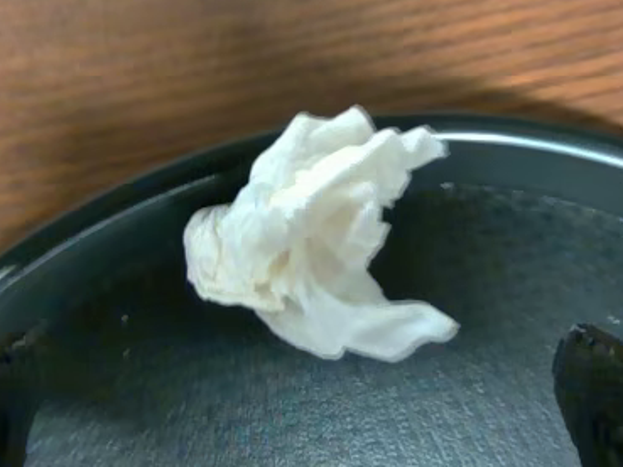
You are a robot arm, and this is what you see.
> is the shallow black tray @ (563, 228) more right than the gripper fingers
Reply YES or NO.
YES
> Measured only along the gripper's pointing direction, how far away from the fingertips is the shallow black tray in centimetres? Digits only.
6.2
